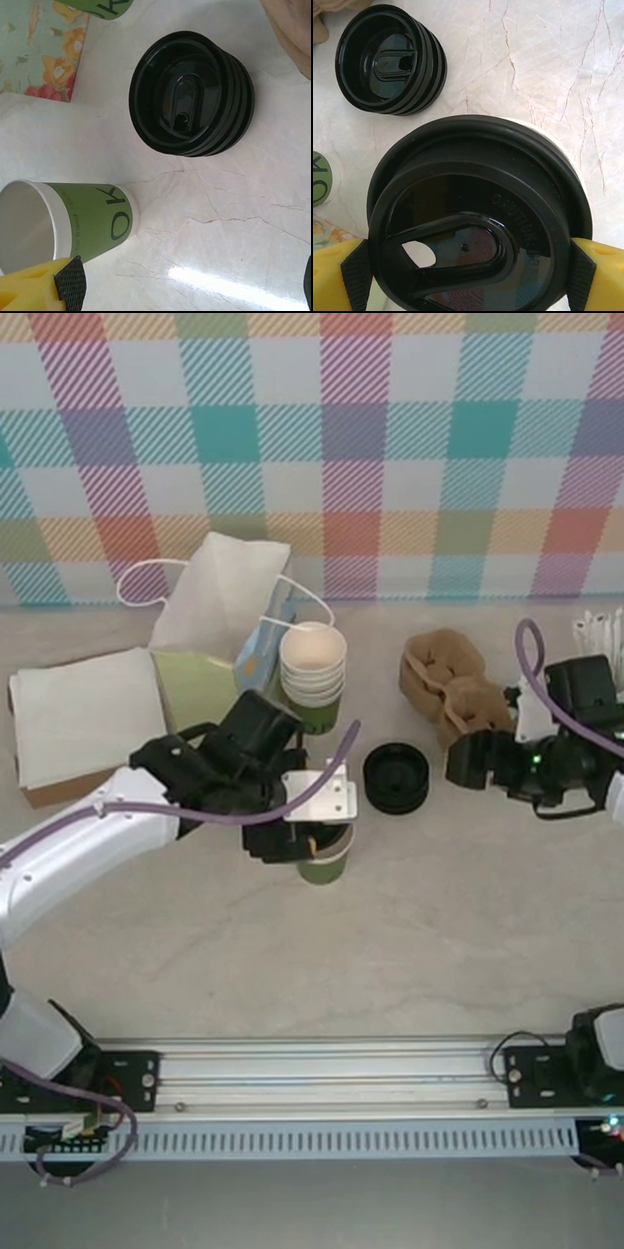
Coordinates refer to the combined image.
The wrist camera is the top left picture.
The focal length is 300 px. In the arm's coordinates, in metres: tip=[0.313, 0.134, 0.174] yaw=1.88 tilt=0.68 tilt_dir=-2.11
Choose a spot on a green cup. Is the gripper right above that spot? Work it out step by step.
Green cup: at (79, 221)
Going straight down, the gripper lands at: (291, 208)
Offset right in the image ≈ -0.153 m
Offset up in the image ≈ -0.010 m
Image right, in the arm's axes = (cos(yaw), sin(yaw)) = (cos(1.88), sin(1.88)) = (-0.304, 0.953)
Image up, in the arm's axes = (-sin(yaw), cos(yaw)) = (-0.953, -0.304)
Move = offset right · image right + offset up · image up = -0.153 · (-0.304, 0.953) + (-0.010) · (-0.953, -0.304) = (0.056, -0.143) m
Goal = tip + move = (0.313, 0.134) + (0.056, -0.143) = (0.369, -0.009) m
Distance to move = √(0.056² + (-0.143)²) = 0.154 m
Lined up (within 0.02 m)? 0.154 ≥ 0.02, so no
